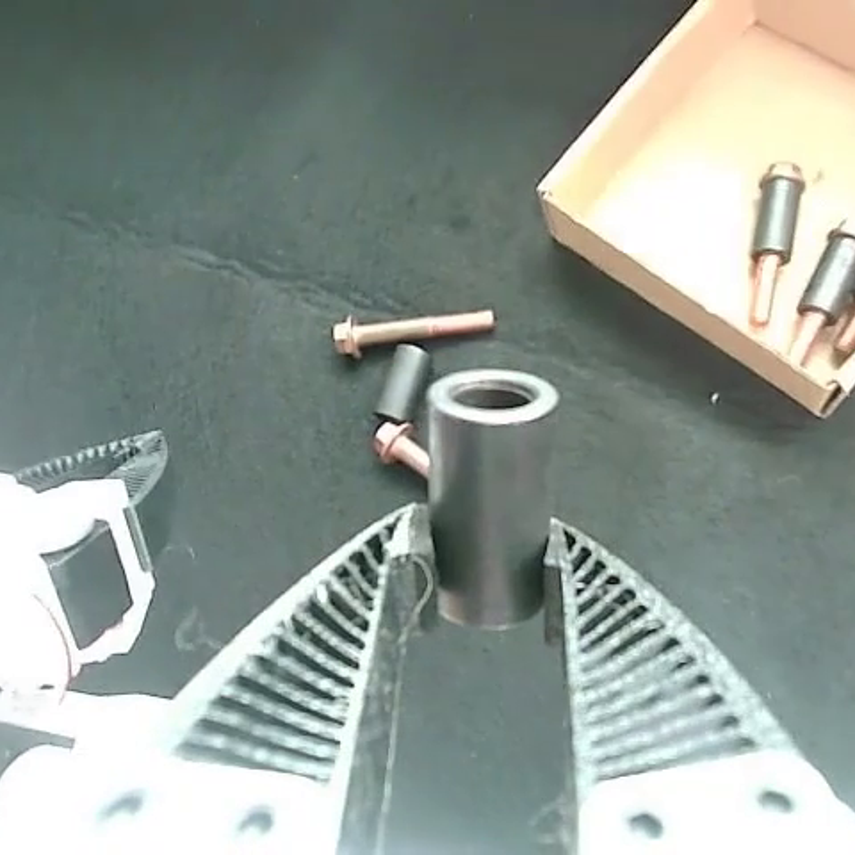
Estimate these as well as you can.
Question: What's the depth of the dark upright sleeve at (490, 485) in this frame in mm?
Answer: about 119 mm

Question: Could you tell me the width of the dark upright sleeve at (490, 485) in mm?
Answer: about 19 mm

Question: How long is the dark upright sleeve at (490, 485) from one end to the other in mm?
Answer: about 41 mm

Question: Next, the distance between the box at (667, 287) and the dark upright sleeve at (490, 485). [mm]
Answer: about 243 mm

